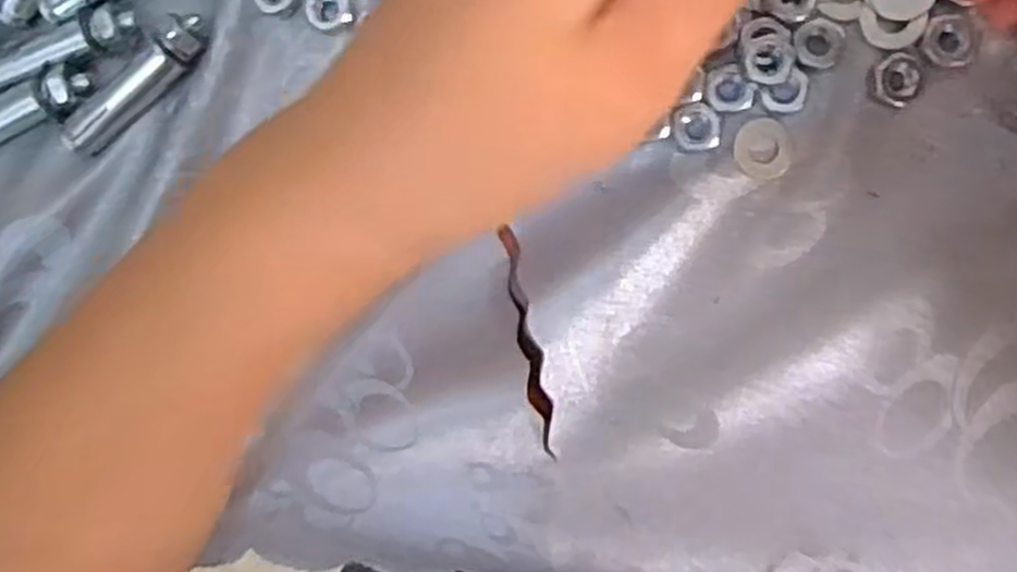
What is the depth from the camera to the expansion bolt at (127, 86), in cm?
25.7
